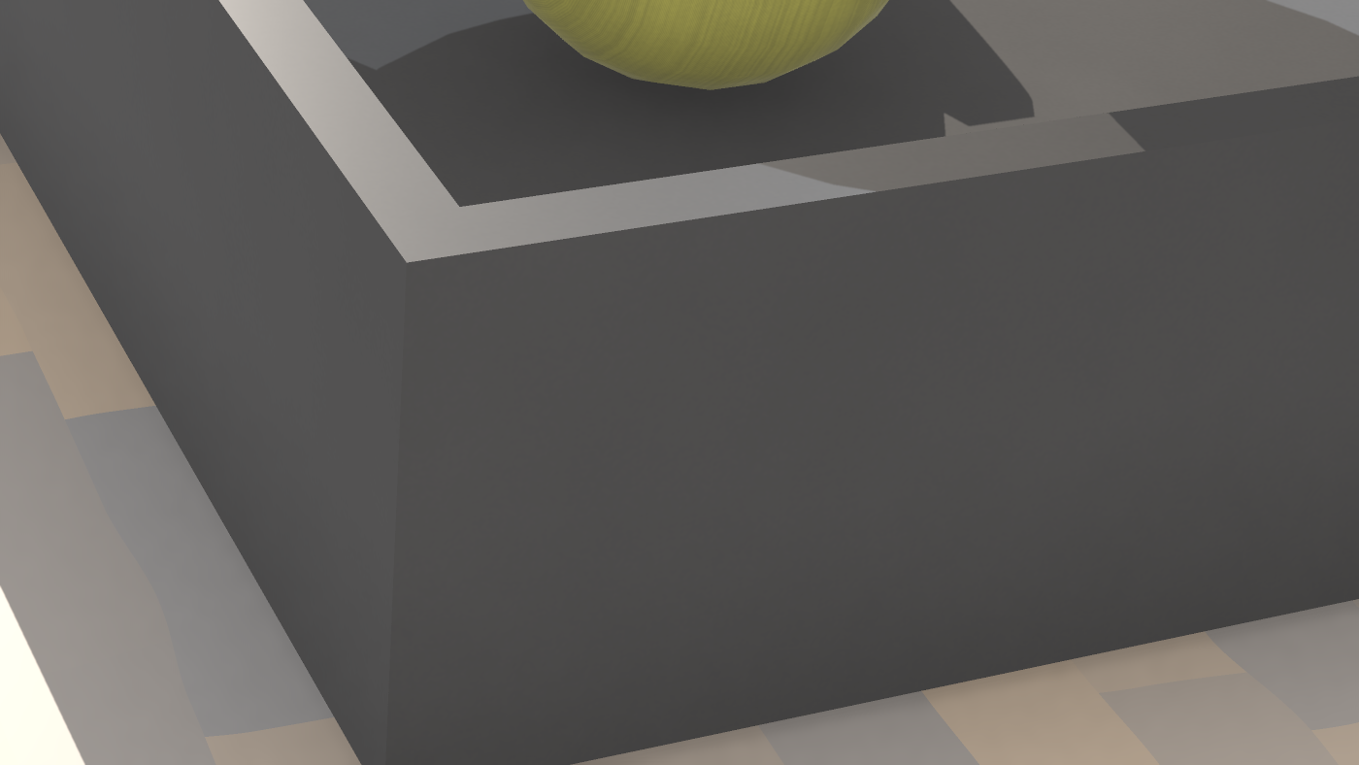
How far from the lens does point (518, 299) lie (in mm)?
406

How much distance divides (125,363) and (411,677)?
11.1cm

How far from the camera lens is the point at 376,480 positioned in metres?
0.419

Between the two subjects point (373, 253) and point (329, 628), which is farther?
point (329, 628)

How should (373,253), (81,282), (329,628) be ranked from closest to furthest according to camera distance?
(373,253) < (329,628) < (81,282)

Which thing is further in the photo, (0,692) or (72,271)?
(72,271)

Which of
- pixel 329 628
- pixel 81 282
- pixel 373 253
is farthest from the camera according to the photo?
pixel 81 282

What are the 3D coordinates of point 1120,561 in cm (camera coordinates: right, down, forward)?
(5.7, 2.3, 46.7)

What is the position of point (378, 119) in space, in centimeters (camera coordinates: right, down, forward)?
(-3.5, -3.1, 42.4)

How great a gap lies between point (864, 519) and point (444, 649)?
0.055m

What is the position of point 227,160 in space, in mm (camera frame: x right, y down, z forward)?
(-56, -28, 455)

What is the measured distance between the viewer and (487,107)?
22.98 inches

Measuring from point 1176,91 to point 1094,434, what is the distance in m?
0.167

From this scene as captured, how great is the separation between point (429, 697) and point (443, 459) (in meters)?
0.034

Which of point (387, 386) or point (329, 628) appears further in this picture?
point (329, 628)

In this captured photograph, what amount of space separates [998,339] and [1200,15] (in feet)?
0.689

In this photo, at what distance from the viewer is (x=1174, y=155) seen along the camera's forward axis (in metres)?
0.435

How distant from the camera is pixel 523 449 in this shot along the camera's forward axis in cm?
41.7

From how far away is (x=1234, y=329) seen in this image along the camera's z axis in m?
0.454

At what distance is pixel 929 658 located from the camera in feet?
1.514

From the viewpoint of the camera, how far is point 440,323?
403 mm

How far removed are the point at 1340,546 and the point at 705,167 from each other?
135mm

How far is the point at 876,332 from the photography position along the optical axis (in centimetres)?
43.0
